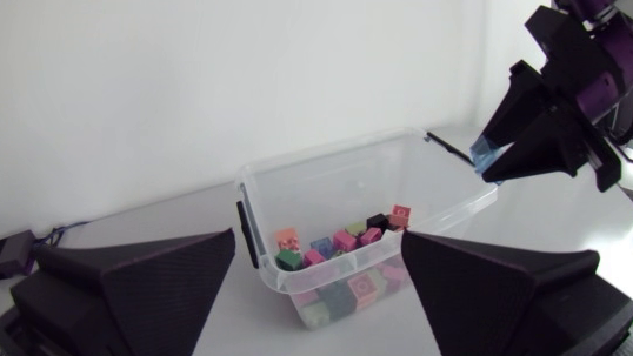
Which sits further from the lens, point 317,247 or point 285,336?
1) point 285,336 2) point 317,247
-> 2
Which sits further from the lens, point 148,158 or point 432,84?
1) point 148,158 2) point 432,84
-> 2
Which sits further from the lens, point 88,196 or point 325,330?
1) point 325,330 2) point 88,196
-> 2
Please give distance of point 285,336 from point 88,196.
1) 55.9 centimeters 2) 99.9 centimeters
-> 1
